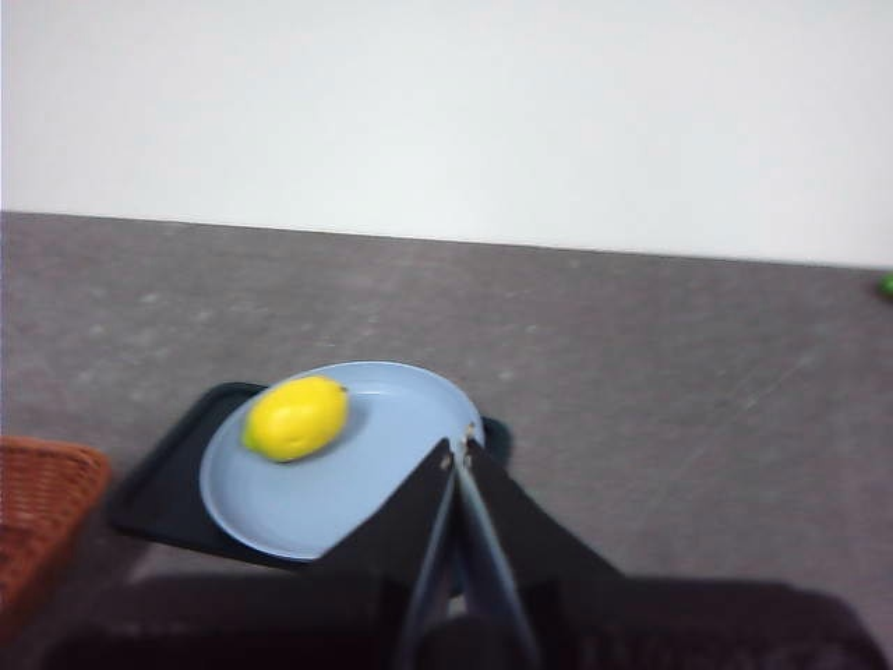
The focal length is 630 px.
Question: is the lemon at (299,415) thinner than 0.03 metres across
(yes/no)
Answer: no

